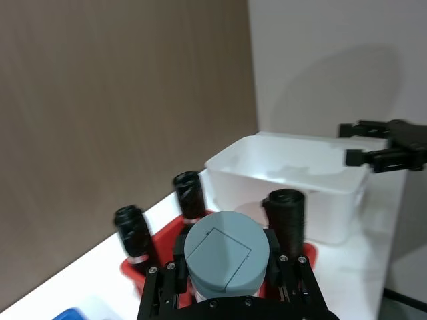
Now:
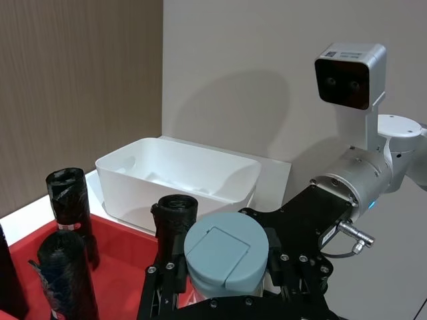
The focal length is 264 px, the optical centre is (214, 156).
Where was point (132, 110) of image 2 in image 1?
[230, 111]
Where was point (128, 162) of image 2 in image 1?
[233, 161]
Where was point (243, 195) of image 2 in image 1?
[354, 185]
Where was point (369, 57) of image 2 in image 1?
out of view
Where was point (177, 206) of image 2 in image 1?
[285, 200]
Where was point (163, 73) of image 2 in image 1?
[254, 70]
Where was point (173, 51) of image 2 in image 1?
[262, 47]
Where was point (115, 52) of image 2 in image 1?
[210, 61]
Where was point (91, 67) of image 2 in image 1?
[192, 79]
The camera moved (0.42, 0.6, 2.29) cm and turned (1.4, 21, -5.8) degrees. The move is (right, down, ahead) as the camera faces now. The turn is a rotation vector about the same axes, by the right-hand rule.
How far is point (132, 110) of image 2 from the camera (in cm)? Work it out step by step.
In image 1: (230, 111)
Lens distortion: small
Corrected for the turn = (230, 111) rotated by (-1.4, -21, 5.8) degrees = (135, 113)
Parallax in x = 135 - 132 = 3 px, too small to triangulate
Depth by eye ≈ 81.7 cm
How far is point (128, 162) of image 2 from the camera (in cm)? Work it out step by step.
In image 1: (233, 161)
Lens distortion: small
Corrected for the turn = (233, 161) rotated by (-1.4, -21, 5.8) degrees = (133, 165)
Parallax in x = 133 - 128 = 5 px, too small to triangulate
Depth by eye ≈ 59.1 cm
